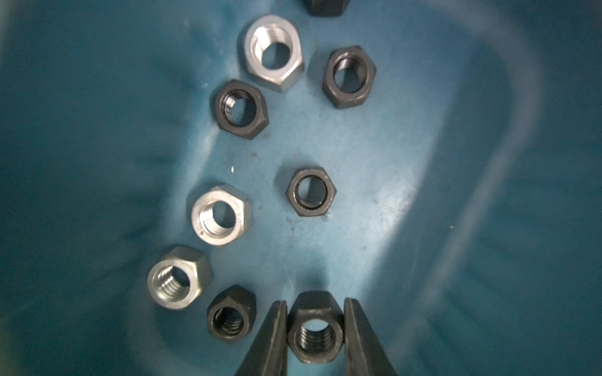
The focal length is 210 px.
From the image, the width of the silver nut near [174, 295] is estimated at 0.031 metres.
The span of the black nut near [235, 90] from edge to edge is 0.025 metres.
